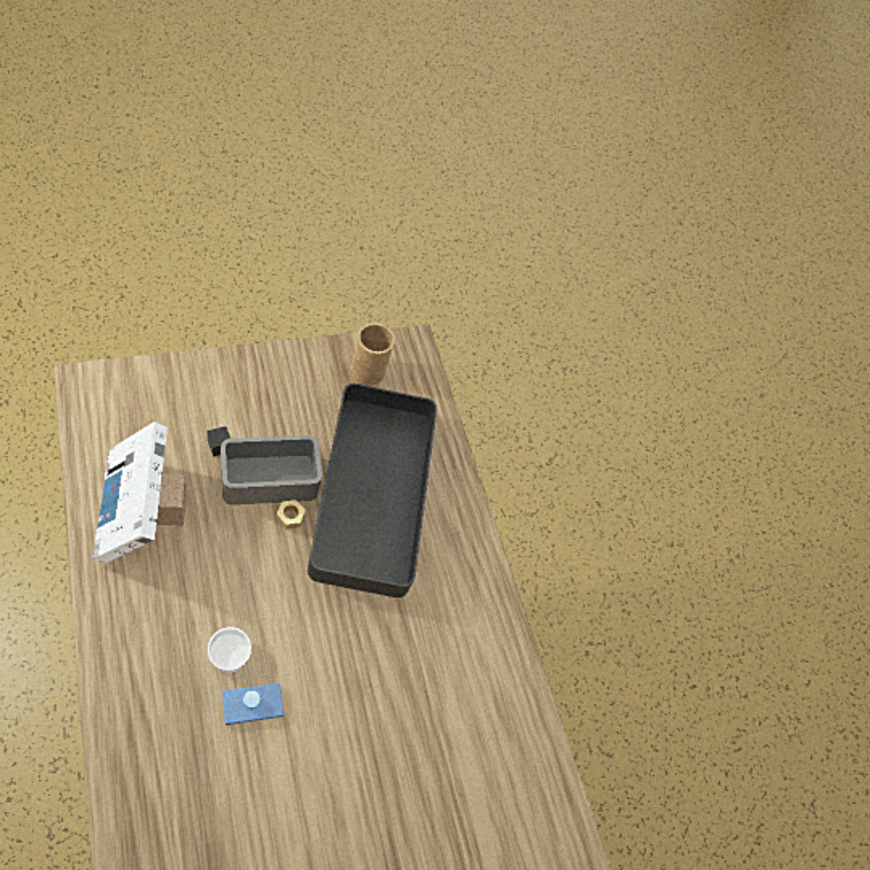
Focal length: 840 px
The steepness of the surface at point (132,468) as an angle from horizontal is 51°.
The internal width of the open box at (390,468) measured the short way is 0.13 metres.
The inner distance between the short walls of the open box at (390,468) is 0.27 metres.
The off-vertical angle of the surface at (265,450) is 2°.
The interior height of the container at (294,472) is 0.05 metres.
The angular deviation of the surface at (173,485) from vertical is 90°.
